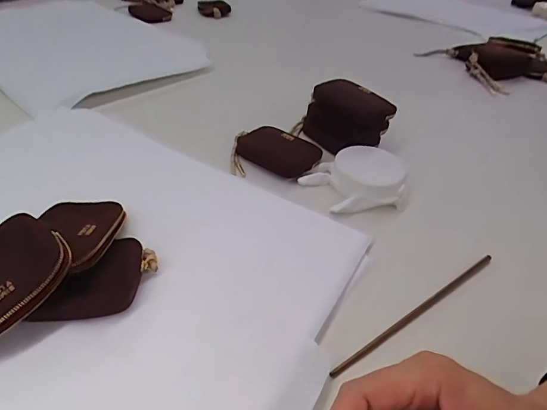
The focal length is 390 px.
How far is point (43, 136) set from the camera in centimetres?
58.4

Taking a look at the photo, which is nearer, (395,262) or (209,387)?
(209,387)

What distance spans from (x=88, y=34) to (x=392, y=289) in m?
1.076

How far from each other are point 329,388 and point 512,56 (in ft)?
2.870

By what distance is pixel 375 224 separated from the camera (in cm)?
49.7

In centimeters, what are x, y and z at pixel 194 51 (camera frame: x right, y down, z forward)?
(-18.5, -35.9, 92.4)

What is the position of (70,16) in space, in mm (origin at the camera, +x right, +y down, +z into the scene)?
(-577, -534, 1120)

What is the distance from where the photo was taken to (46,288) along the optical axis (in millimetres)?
325

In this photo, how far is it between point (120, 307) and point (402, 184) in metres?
0.354

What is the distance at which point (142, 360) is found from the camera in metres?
0.323

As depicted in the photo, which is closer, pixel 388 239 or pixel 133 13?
pixel 388 239

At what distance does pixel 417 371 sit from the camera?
0.199m

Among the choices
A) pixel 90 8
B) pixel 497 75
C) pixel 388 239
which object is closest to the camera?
pixel 388 239

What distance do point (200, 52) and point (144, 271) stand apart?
67.3 centimetres

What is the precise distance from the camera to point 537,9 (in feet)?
4.047

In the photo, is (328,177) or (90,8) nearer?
(328,177)

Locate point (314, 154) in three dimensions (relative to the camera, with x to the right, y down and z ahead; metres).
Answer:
(0.060, -0.075, 0.578)

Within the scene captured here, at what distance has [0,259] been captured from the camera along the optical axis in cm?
33.4

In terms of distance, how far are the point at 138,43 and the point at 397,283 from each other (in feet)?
2.952

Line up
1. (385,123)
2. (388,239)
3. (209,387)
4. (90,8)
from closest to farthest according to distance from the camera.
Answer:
(209,387) → (388,239) → (385,123) → (90,8)

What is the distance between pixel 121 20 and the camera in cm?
107.1

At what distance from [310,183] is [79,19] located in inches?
38.13

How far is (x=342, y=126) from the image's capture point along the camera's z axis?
592 millimetres
